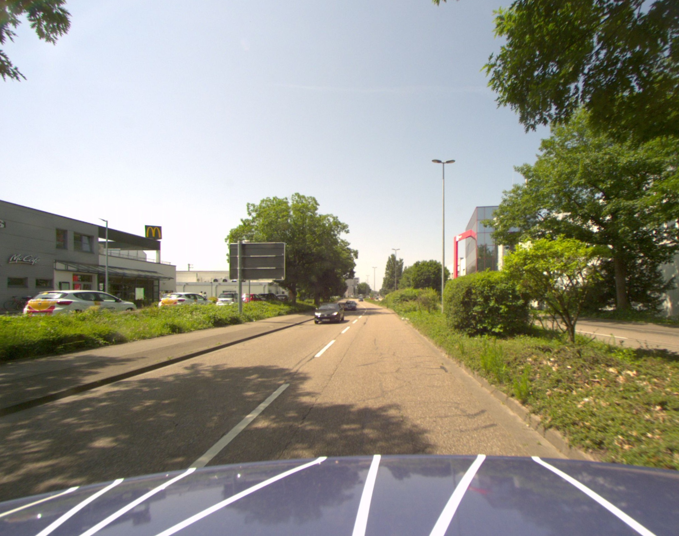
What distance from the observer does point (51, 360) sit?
28.2 feet

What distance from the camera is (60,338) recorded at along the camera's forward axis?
908 centimetres

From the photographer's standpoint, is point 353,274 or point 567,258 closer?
point 567,258

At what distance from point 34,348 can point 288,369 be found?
6199 millimetres

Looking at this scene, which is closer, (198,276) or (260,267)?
(260,267)

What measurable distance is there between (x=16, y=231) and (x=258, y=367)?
91.7ft

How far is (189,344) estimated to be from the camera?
11.5 metres

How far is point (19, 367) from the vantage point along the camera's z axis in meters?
7.90

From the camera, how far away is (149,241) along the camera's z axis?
38696mm

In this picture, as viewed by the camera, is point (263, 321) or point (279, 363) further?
point (263, 321)

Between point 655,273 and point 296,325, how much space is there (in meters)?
26.9

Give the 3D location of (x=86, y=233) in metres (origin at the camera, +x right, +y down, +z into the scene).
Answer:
(-22.22, -2.78, 31.20)

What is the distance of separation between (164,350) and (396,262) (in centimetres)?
4685

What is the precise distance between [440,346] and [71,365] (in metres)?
9.37

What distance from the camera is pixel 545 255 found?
5470 mm

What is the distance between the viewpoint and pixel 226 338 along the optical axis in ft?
42.6

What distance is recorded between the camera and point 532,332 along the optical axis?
9.61m

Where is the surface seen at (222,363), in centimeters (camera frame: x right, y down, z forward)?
(-309, 263, 861)

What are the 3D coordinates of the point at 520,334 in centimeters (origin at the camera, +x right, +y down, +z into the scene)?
(544, 196, 845)

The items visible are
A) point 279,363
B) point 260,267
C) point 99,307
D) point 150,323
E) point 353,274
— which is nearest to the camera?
point 279,363

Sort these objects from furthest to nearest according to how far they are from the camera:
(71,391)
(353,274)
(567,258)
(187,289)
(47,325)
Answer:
(187,289), (353,274), (47,325), (71,391), (567,258)

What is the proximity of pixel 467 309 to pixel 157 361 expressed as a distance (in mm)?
8886

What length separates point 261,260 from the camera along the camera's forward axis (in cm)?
2030
